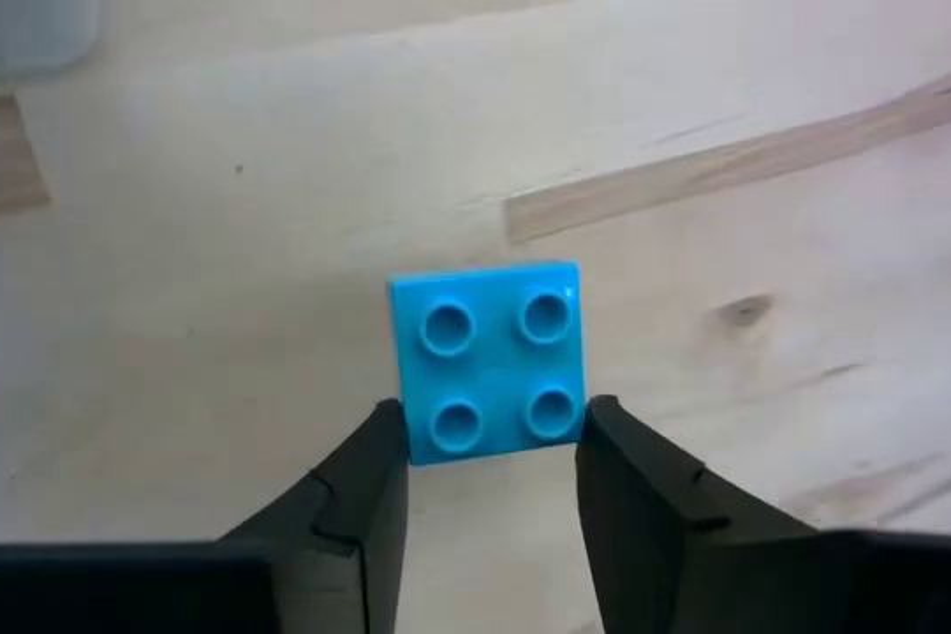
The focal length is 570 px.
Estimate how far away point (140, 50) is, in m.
0.117
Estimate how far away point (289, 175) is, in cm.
12.7
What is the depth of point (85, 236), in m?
0.116
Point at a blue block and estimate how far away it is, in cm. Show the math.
Pixel: (490, 358)
Endpoints: (483, 267), (500, 453)
Apparent size = sqrt((500 - 483)**2 + (453 - 267)**2) = 187 px
Real size ~ 3.1 cm
Distance from the camera = focal length * real size / apparent size = 570 * 3.1 / 187 = 9.4 cm
